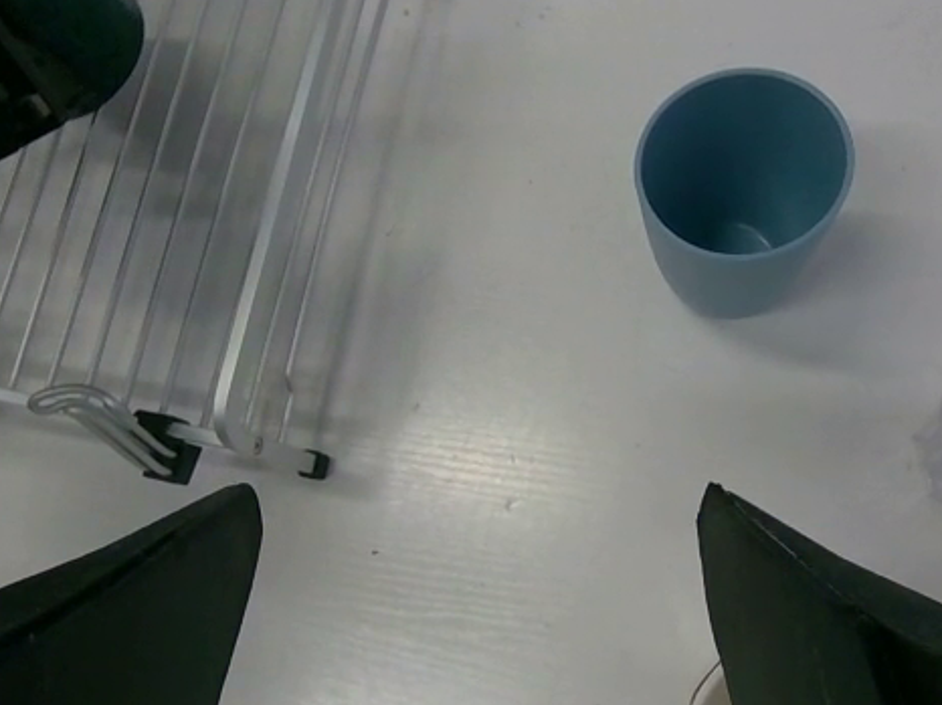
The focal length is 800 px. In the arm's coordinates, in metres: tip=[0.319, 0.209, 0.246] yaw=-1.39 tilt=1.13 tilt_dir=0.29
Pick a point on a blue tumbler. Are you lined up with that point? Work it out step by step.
Blue tumbler: at (742, 188)
Going straight down, the gripper lands at: (611, 568)
Error right in the picture ≈ 0.069 m
Error up in the picture ≈ 0.167 m
Picture right, in the arm's axes = (cos(yaw), sin(yaw)) = (cos(-1.39), sin(-1.39)) = (0.180, -0.984)
Picture up, in the arm's axes = (-sin(yaw), cos(yaw)) = (0.984, 0.180)
Move = error right × picture right + error up × picture up = 0.069 × (0.180, -0.984) + 0.167 × (0.984, 0.180) = (0.177, -0.038) m
Target = tip + move = (0.319, 0.209) + (0.177, -0.038) = (0.496, 0.171) m
Distance to move = √(0.177² + (-0.038)²) = 0.181 m
Lined up (within 0.02 m)? 0.181 ≥ 0.02, so no
